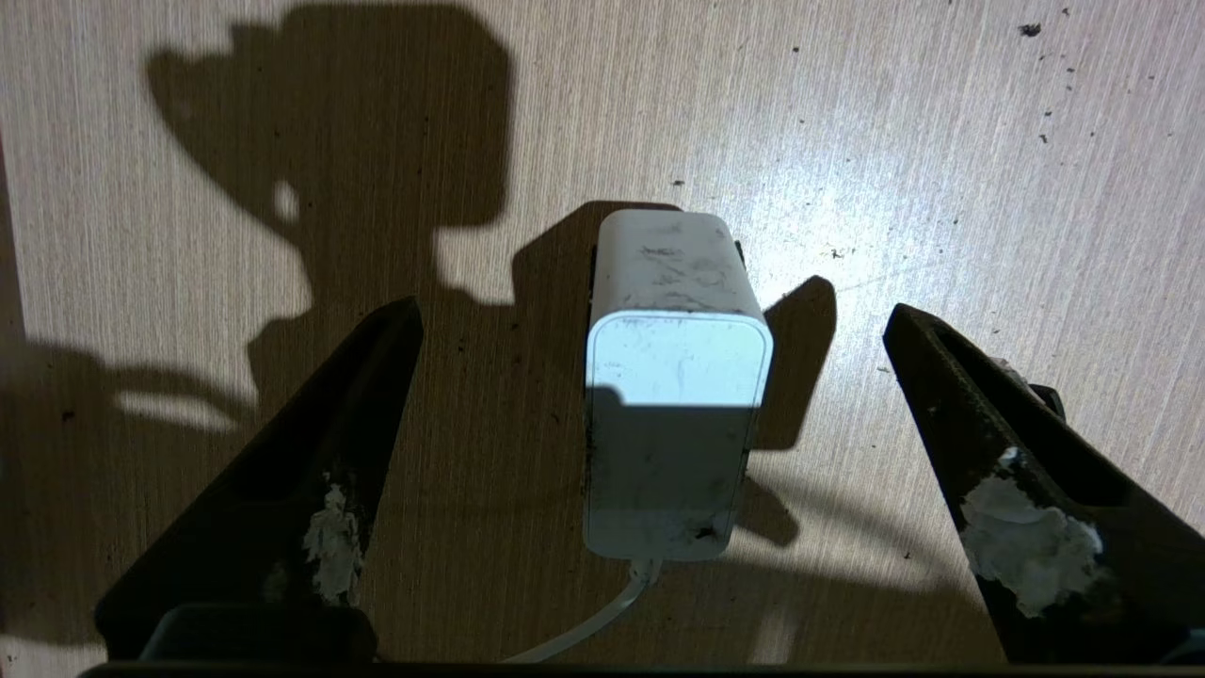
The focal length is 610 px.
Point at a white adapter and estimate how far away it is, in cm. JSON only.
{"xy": [680, 345], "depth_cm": 9.1}
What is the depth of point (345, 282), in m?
0.147
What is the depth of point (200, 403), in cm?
15.6
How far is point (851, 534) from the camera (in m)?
0.165
